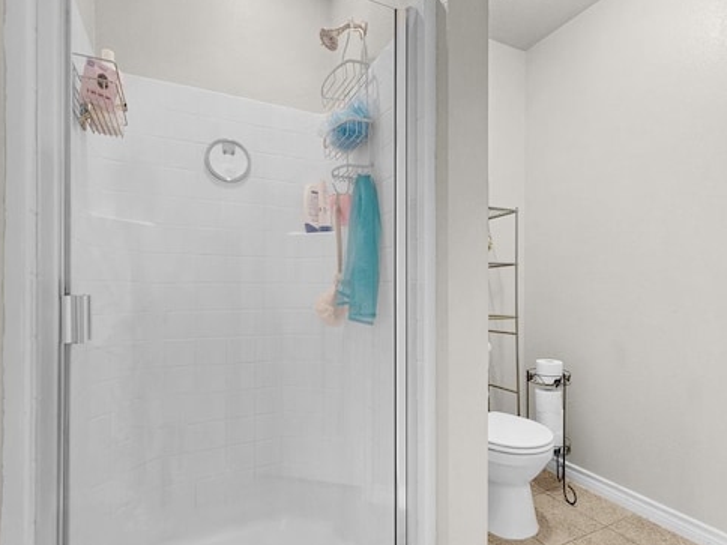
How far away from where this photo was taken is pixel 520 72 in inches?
102

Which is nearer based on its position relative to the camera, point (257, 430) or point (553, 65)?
point (257, 430)

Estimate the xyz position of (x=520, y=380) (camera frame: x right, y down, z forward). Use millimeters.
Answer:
(967, 667, 2514)

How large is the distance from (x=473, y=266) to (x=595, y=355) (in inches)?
57.6

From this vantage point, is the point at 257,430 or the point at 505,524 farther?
the point at 505,524

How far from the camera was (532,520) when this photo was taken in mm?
1759

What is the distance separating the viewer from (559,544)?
66.5 inches

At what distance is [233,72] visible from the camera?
1.35 m

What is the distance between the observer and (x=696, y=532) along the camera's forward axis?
5.40 ft

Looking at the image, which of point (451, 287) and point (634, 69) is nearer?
point (451, 287)

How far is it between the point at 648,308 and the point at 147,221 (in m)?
2.08

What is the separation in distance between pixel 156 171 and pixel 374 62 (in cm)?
73

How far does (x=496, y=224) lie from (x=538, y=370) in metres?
0.90

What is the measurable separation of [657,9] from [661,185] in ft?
2.64

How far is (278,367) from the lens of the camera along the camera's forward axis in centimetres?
142

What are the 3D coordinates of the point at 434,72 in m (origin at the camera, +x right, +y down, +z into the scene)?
(0.19, -0.51, 1.10)

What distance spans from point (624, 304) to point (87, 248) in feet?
7.08

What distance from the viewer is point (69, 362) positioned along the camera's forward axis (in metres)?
0.86

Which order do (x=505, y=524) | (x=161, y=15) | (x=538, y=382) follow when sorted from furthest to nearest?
1. (x=538, y=382)
2. (x=505, y=524)
3. (x=161, y=15)

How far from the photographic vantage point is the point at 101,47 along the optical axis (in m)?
1.11

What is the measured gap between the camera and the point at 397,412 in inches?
44.8

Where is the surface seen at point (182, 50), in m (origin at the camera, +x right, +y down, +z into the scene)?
(-0.53, -0.65, 1.31)

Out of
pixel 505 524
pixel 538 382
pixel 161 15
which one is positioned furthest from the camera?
pixel 538 382
